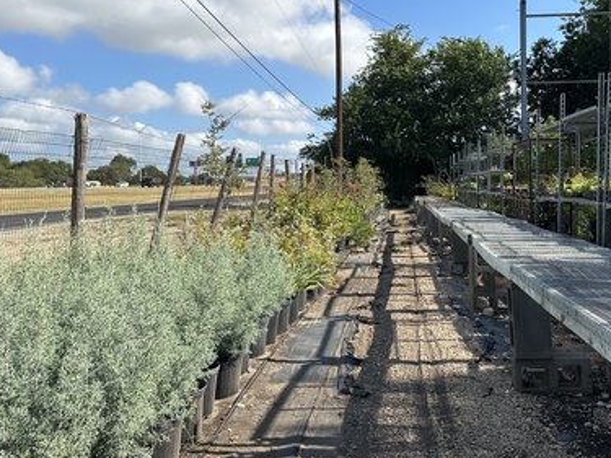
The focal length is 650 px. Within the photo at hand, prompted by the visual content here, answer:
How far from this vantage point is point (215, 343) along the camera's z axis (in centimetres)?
446

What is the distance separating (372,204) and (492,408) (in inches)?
622

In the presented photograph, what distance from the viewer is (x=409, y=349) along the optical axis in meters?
6.27

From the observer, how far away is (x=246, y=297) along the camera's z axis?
517cm

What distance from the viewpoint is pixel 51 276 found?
3.84 m

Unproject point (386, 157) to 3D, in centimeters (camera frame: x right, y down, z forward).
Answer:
(413, -362, 3246)

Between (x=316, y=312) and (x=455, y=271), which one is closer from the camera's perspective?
(x=316, y=312)

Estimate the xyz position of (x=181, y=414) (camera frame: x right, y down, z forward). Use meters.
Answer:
(-0.64, 0.97, 3.63)

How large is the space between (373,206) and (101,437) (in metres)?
18.3

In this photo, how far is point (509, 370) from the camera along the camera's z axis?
5449mm

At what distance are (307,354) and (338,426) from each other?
6.02 feet

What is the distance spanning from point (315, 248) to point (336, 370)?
310 centimetres

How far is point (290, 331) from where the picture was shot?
280 inches

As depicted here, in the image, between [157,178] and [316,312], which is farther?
[157,178]

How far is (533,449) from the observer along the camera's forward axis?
3.85 m

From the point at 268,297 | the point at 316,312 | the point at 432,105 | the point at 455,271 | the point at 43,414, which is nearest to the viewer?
the point at 43,414

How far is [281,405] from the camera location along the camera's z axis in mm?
4886

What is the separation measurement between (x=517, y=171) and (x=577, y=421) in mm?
11328

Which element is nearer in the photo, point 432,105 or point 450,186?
point 450,186

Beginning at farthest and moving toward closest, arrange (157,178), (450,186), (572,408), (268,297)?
(450,186)
(157,178)
(268,297)
(572,408)

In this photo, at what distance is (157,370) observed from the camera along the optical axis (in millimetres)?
3210

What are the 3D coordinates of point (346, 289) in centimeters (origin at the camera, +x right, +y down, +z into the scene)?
(62, 88, 979)

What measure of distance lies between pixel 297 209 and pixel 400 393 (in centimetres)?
557
